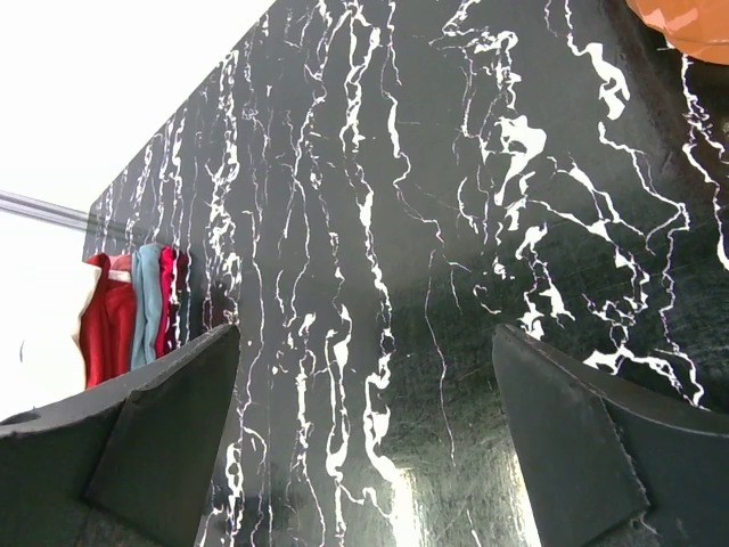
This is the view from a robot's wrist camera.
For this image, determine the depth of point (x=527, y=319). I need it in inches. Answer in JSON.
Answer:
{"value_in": 9.5}
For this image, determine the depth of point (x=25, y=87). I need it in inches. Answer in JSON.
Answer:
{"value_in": 24.2}
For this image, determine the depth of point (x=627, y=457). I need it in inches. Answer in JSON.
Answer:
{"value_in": 2.9}
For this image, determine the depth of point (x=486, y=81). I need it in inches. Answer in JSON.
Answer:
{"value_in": 11.6}
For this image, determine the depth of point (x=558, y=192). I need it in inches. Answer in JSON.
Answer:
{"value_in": 9.7}
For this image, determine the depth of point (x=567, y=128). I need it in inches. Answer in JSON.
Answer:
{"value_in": 9.8}
